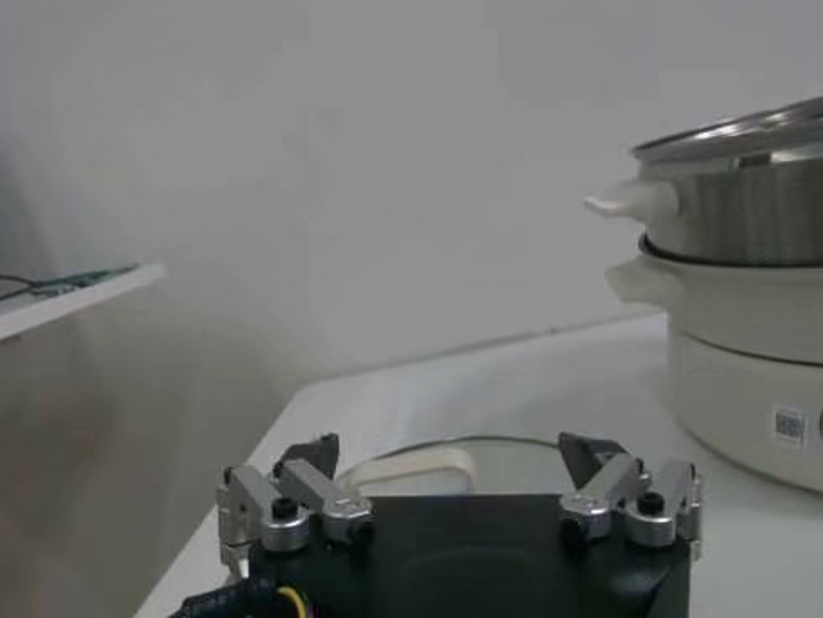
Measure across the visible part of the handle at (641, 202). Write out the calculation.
True size ≈ 6.2 cm
Edges: (585, 202), (677, 202)
Apparent size = 677 − 585 = 92 px
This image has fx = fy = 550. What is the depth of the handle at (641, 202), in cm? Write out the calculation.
Distance from the camera = focal length × true size / apparent size = 550 × 6.2 / 92 = 37.1 cm
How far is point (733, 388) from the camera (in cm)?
34.5
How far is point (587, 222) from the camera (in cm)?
68.2
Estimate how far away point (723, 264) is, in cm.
32.1
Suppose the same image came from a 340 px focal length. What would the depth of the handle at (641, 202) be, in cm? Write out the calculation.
Distance from the camera = focal length × true size / apparent size = 340 × 6.2 / 92 = 22.9 cm
